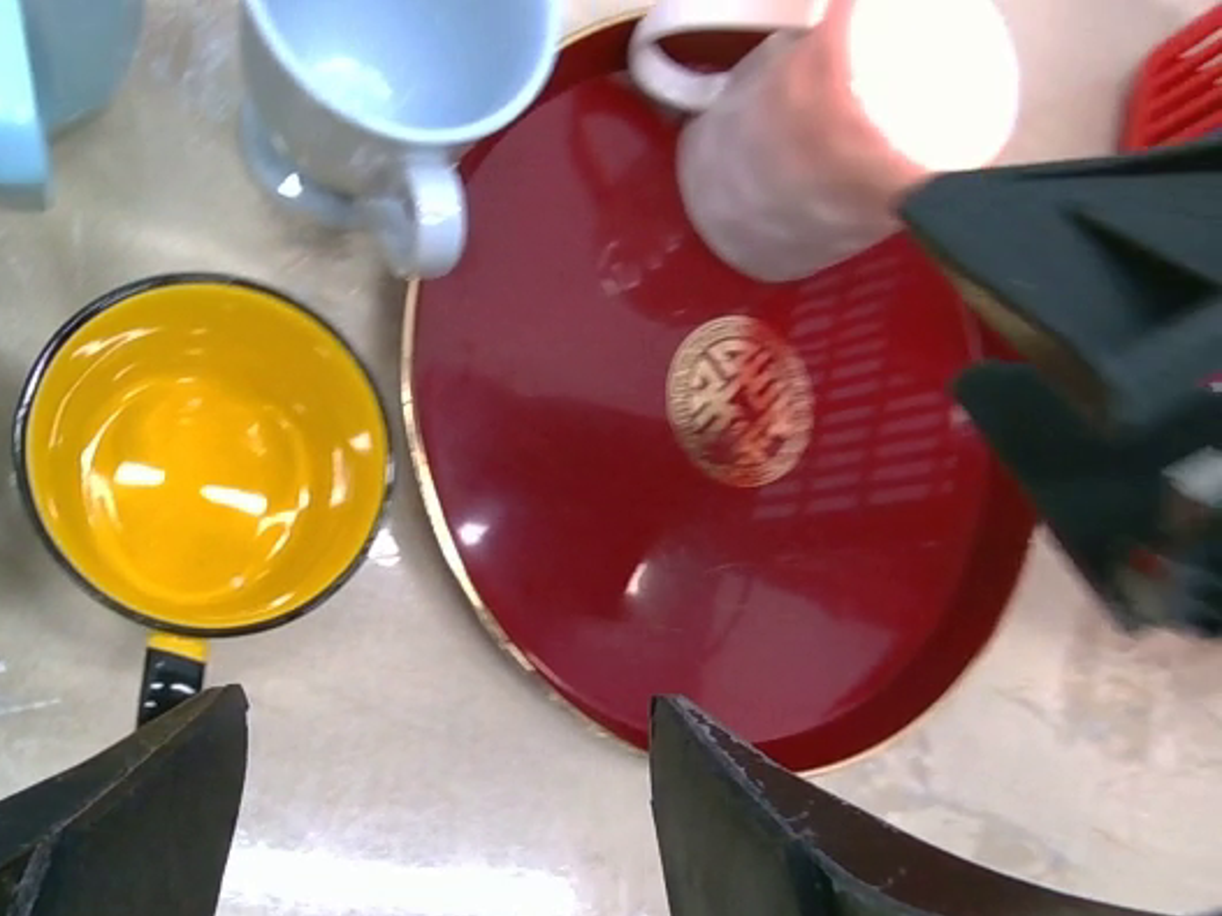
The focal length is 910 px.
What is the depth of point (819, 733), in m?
0.37
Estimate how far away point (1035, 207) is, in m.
0.18
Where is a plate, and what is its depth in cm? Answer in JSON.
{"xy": [708, 485], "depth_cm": 36.6}
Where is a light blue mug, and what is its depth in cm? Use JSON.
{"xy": [19, 68], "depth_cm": 19.0}
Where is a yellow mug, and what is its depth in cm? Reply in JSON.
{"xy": [205, 444], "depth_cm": 28.0}
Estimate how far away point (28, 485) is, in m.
0.20
